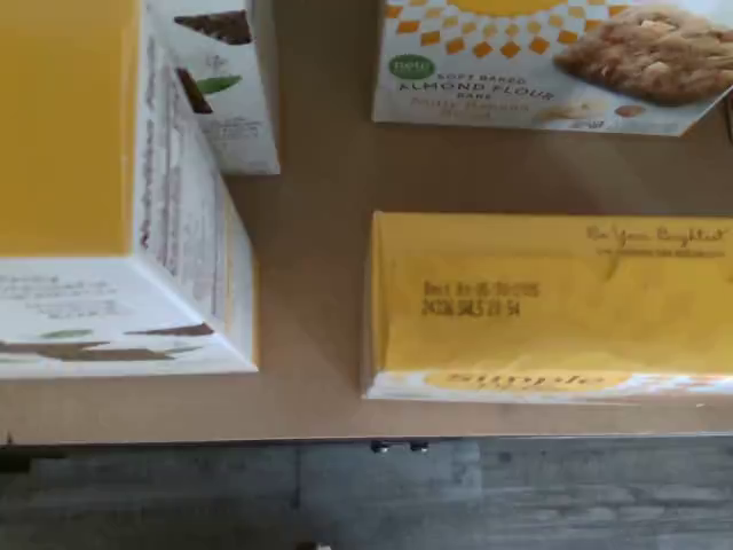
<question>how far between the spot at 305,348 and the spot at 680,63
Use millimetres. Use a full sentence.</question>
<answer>The actual distance between the spot at 305,348 and the spot at 680,63 is close to 199 millimetres.</answer>
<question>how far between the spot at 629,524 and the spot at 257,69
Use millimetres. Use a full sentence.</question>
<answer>The actual distance between the spot at 629,524 and the spot at 257,69 is close to 963 millimetres.</answer>
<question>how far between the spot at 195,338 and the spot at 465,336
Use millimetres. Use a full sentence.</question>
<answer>The actual distance between the spot at 195,338 and the spot at 465,336 is close to 81 millimetres.</answer>
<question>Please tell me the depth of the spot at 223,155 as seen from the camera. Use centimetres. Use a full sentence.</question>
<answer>Seen from the camera, the spot at 223,155 lies at a depth of 30.5 centimetres.</answer>
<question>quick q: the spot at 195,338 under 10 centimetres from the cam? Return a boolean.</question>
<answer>false</answer>
